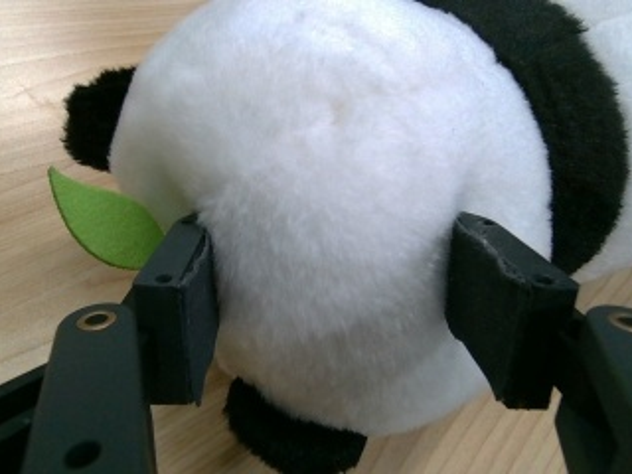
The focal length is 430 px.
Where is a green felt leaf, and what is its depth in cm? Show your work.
Position in the image: (111, 226)
Edges: (81, 244), (112, 193)
Span in pixels = √((112 - 81)² + (244 - 193)²) = 60 px
True span ≈ 1.6 cm
Depth = focal length · true span / span in pixels = 430 · 1.6 / 60 = 11.5 cm
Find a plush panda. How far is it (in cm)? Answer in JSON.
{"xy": [330, 121], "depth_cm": 8.6}
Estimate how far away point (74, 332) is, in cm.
6.6
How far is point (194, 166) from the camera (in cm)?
9.3
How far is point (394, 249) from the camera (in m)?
0.086
